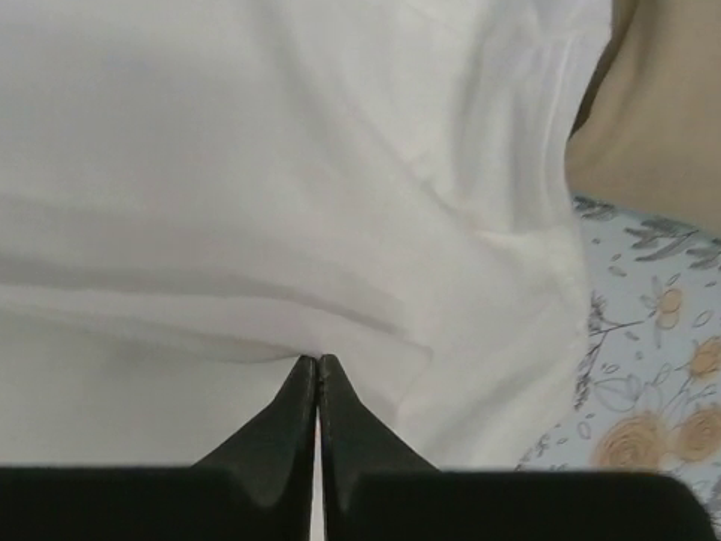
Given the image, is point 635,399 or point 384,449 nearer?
point 384,449

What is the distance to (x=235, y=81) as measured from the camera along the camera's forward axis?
17.5 centimetres

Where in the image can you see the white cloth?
(220,123)

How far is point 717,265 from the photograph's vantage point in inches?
10.13

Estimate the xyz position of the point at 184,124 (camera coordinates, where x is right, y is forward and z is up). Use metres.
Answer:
(-0.052, 0.172, 0.043)

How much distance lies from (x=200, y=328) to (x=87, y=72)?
3.21 inches

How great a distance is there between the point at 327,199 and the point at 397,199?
24 millimetres

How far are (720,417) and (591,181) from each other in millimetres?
171

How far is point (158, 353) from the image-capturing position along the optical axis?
184mm

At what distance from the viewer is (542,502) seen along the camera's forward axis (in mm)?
33

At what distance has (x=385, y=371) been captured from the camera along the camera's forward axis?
20.9cm

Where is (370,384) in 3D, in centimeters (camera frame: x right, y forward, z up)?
(0.3, 20.8, -4.1)

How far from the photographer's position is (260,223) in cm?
18.6

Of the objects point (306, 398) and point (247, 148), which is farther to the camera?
point (247, 148)

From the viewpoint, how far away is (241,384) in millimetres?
196

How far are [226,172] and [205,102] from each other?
2.1 cm

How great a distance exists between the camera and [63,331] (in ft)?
0.567

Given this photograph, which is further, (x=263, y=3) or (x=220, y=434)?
(x=220, y=434)
